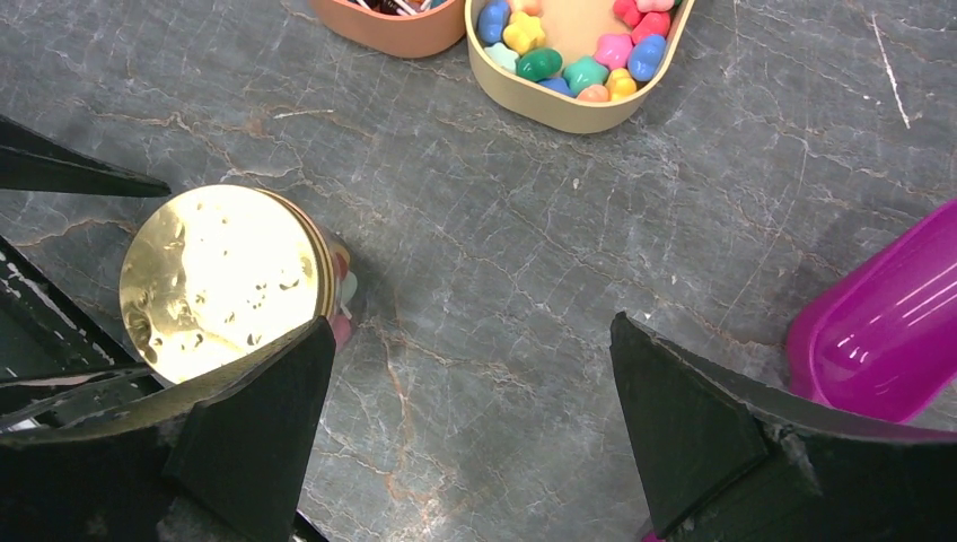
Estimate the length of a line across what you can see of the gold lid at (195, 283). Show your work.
Actual size ≈ 8.0 cm
Opposite edges: (124, 321), (304, 228)
Apparent size = √((304 − 124)² + (321 − 228)²) = 203 px
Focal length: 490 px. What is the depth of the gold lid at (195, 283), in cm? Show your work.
Distance from the camera = focal length × actual size / apparent size = 490 × 8.0 / 203 = 19.3 cm
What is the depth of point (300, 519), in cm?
24.7
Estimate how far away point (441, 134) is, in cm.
26.9
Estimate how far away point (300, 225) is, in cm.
19.0
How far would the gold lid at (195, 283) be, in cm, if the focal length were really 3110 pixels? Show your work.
Distance from the camera = focal length × actual size / apparent size = 3110 × 8.0 / 203 = 122.6 cm
